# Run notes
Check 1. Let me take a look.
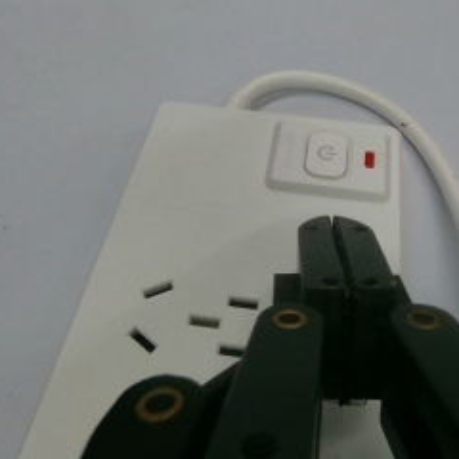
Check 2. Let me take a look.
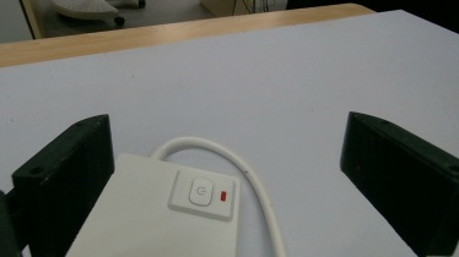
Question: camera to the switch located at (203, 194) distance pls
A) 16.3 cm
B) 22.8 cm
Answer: A

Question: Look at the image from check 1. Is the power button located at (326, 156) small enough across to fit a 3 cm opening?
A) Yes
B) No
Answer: A

